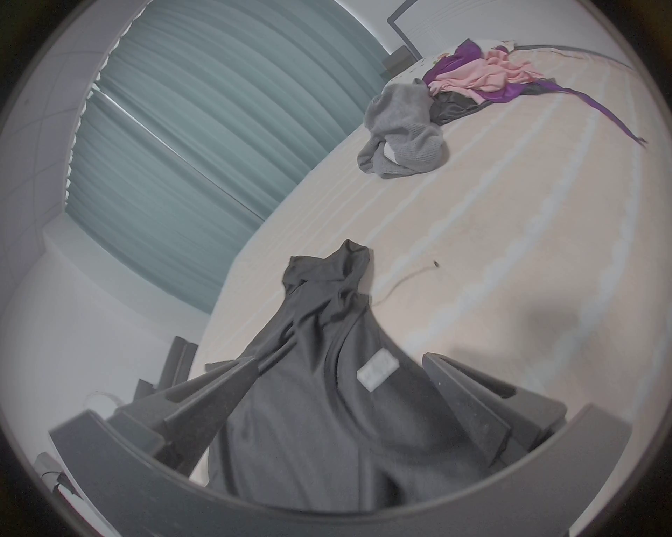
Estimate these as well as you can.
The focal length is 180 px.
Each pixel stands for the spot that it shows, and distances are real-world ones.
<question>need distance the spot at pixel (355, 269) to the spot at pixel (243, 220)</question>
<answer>about 62.4 inches</answer>
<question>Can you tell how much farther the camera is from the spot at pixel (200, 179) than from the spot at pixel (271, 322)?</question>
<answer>about 35.0 inches</answer>
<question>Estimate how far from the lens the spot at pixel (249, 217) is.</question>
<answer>about 58.1 inches</answer>
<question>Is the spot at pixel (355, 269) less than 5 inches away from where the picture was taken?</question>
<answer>no</answer>
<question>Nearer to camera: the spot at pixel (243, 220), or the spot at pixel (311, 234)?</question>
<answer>the spot at pixel (311, 234)</answer>
